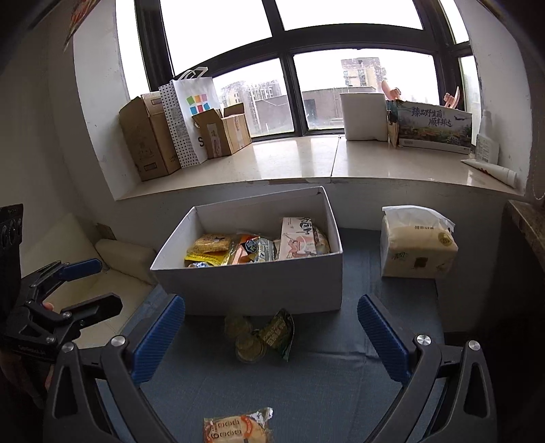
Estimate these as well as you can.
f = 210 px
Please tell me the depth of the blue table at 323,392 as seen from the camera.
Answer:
It's 0.207 m away.
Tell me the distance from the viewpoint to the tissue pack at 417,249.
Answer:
Roughly 0.273 m.
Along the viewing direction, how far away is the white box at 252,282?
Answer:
Roughly 0.280 m.
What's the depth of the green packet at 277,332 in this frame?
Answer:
The depth is 0.268 m.
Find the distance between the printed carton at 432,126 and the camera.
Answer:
0.454 m.
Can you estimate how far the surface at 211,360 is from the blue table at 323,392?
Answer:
My estimate is 0.172 m.
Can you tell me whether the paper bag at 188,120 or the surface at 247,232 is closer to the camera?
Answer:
The surface at 247,232 is in front.
